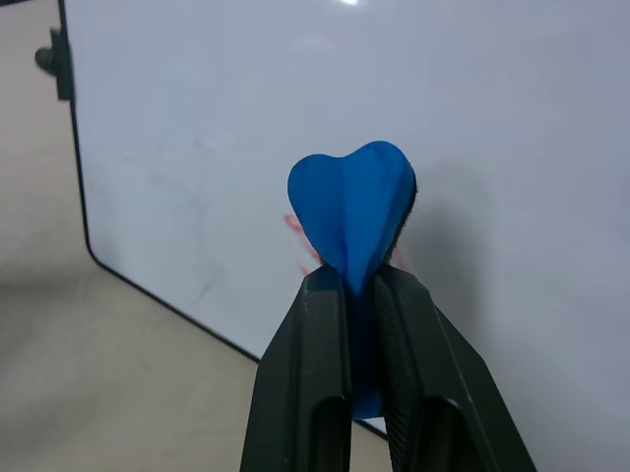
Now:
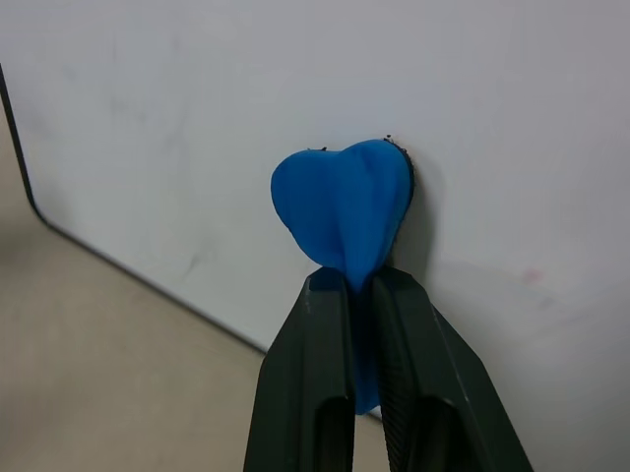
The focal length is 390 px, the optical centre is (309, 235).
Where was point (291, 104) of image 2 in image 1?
[273, 180]
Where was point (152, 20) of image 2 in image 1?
[189, 129]
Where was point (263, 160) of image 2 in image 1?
[257, 215]
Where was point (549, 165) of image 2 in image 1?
[420, 214]
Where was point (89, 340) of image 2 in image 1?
[128, 353]
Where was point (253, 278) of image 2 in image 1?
[252, 300]
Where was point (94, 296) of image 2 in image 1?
[133, 320]
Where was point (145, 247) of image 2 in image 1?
[174, 281]
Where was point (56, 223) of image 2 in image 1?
[107, 266]
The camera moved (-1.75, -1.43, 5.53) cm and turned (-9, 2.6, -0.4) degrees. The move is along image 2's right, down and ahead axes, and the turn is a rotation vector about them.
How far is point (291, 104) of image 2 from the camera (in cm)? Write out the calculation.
Match in image 1: (273, 180)
Lens distortion: small
Corrected for the turn = (273, 180) rotated by (9, -2.6, 0.4) degrees = (254, 115)
Shift in x = 254 − 291 = -37 px
Pixels from centre = 254 − 309 = -55 px
Depth = (focal length × move right − pixels from centre × move ahead) / shift = (390 × (-1.75) − (-55) × 5.53) / (-37) = (-682.5 − (-304.15)) / (-37) = -378.35 / (-37) = 10.2 cm
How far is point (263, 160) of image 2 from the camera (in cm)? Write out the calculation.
Match in image 1: (257, 215)
Lens distortion: small
Corrected for the turn = (257, 215) rotated by (9, -2.6, 0.4) degrees = (238, 152)
Shift in x = 238 − 263 = -25 px
Pixels from centre = 238 − 309 = -71 px
Depth = (focal length × move right − pixels from centre × move ahead) / shift = (390 × (-1.75) − (-71) × 5.53) / (-25) = (-682.5 − (-392.63)) / (-25) = -289.87 / (-25) = 11.6 cm
